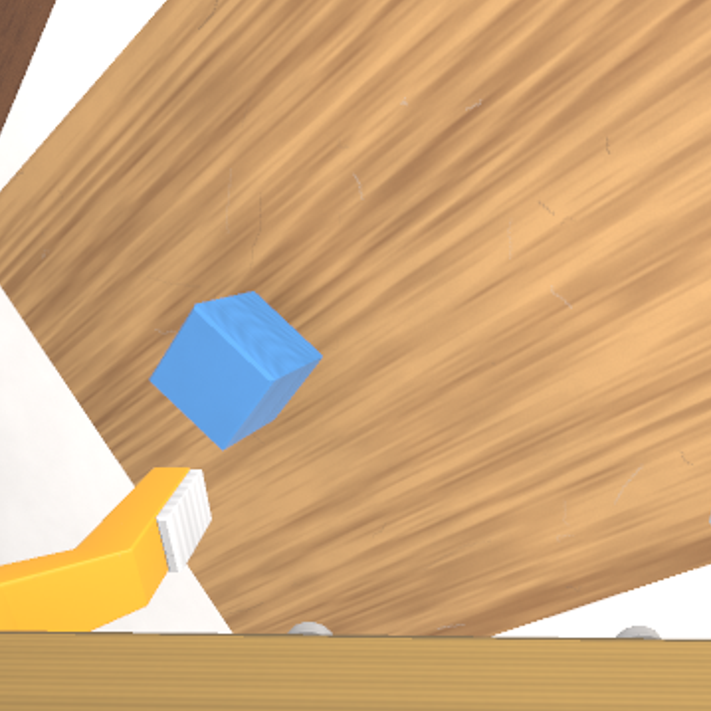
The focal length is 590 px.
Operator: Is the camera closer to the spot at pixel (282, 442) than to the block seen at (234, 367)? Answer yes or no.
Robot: No.
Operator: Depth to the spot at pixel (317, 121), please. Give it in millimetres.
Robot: ~246 mm.
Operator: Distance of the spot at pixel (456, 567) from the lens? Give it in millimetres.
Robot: ~266 mm.
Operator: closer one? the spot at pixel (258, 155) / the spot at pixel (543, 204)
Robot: The spot at pixel (543, 204).
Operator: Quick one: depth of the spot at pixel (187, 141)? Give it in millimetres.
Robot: ~273 mm.
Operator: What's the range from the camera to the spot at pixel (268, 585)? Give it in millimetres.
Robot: ~316 mm.
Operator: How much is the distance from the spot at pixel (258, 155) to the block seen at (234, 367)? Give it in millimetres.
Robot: ~92 mm.
